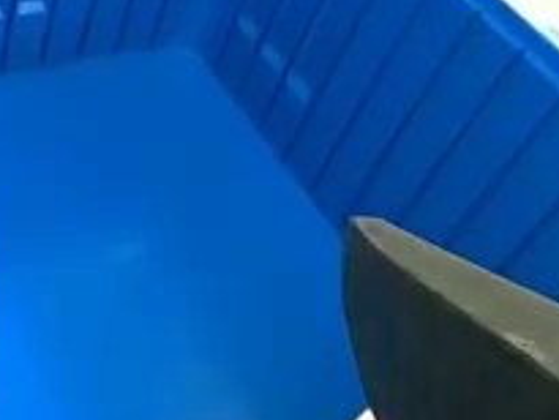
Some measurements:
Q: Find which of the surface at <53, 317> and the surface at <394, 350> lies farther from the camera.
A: It's the surface at <53, 317>.
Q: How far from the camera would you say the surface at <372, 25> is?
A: Its depth is about 21.8 inches.
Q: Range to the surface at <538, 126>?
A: It's 19.0 inches away.
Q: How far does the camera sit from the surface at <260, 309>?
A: About 22.0 inches.
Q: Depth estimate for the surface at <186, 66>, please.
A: About 26.7 inches.
